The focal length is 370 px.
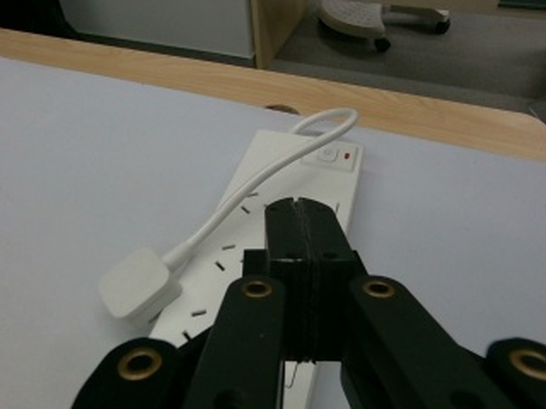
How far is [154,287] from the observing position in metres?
0.19

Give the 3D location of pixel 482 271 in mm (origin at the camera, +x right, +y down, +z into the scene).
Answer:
(131, 42, 234)

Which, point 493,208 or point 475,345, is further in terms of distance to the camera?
point 493,208

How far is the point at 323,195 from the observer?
0.25m

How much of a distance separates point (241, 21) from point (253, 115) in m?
1.19

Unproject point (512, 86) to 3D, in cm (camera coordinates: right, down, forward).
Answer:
(93.5, -46.3, 146.0)

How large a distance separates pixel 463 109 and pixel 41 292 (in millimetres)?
403

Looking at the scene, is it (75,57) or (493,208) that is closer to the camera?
(493,208)

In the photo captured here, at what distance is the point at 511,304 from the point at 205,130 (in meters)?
0.27

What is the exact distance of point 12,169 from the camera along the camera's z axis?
313 mm

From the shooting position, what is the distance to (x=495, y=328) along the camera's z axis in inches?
8.31

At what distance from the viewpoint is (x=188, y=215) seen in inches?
10.74

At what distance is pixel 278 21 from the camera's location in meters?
1.57

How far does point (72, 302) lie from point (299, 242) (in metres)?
0.20

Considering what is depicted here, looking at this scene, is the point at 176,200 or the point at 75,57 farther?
the point at 75,57

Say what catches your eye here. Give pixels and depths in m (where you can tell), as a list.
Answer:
- chunky white plug [140,283]: 0.193 m
- short white cable [244,191]

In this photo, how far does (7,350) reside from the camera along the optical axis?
21.0 centimetres

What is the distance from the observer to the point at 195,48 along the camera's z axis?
59.20 inches
